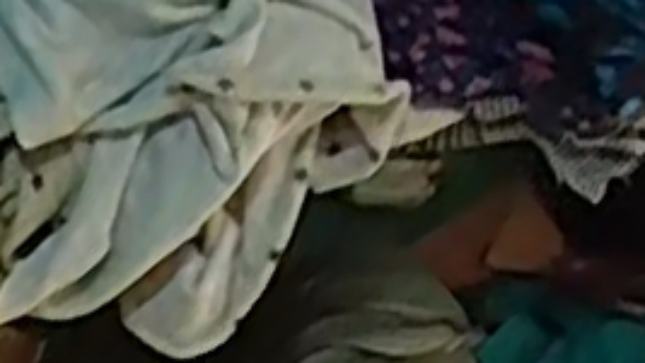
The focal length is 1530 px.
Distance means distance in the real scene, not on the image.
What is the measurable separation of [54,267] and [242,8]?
0.416 ft

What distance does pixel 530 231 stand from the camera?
3.200 ft

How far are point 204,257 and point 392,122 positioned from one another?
0.315 feet

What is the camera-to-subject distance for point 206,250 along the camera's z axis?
2.040ft

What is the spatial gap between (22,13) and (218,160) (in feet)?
0.302

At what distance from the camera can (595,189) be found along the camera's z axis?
66.5cm

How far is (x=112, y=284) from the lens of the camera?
0.610 m

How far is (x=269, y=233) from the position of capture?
62.2 centimetres

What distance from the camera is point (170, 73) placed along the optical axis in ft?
1.860

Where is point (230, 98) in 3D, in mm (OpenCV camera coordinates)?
(-34, -31, 562)

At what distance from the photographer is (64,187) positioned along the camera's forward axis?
59.1 centimetres

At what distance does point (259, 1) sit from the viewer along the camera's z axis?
56.8 centimetres

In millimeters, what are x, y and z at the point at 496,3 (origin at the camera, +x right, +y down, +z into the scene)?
(72, -74, 640)

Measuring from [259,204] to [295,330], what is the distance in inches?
8.61

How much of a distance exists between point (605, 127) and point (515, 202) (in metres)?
0.343

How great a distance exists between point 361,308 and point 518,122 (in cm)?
21.6

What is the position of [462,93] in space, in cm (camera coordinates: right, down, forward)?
(5.9, -3.7, 64.6)

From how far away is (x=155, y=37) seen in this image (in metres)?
0.573
